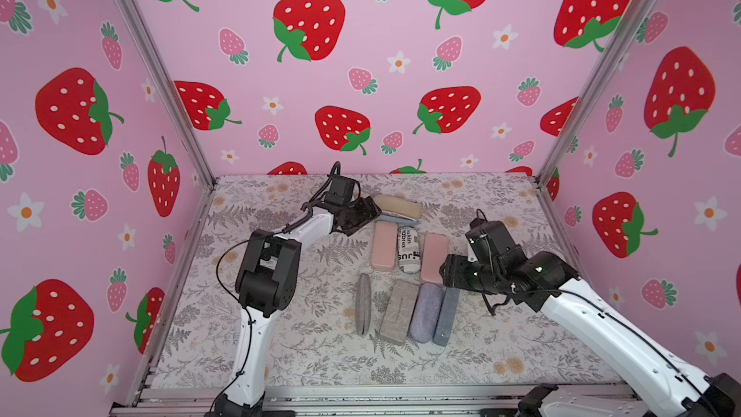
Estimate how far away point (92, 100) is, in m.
0.729
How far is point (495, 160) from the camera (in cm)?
121.9
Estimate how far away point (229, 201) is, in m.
1.180
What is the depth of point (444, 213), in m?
1.145
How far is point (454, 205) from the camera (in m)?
1.170
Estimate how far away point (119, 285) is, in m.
0.807
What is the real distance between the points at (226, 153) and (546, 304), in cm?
104.3
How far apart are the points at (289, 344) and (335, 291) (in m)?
0.183
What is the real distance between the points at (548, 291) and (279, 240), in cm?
44.0
